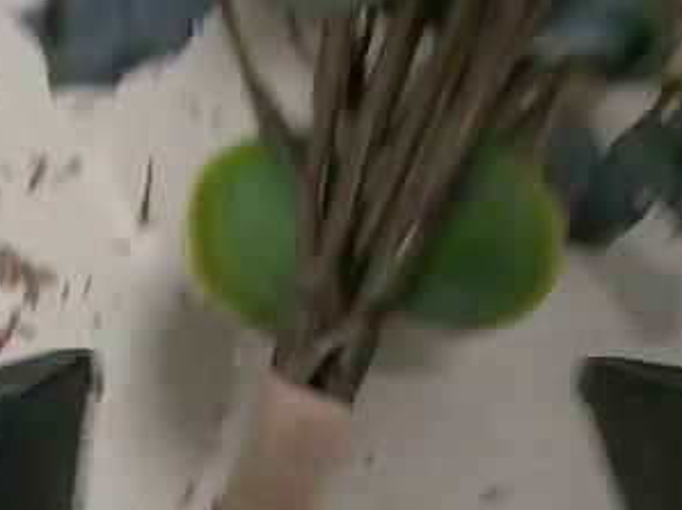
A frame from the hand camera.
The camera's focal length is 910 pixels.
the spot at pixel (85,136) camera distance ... 13.9 cm
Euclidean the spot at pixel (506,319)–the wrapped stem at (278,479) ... 3.6 cm
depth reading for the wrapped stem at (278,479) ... 11.6 cm
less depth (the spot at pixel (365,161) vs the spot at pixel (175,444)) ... the spot at pixel (365,161)
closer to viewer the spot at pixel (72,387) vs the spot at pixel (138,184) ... the spot at pixel (72,387)
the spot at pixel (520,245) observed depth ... 11.6 cm
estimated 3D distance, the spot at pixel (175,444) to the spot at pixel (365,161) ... 5.5 cm
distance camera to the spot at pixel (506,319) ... 12.0 cm
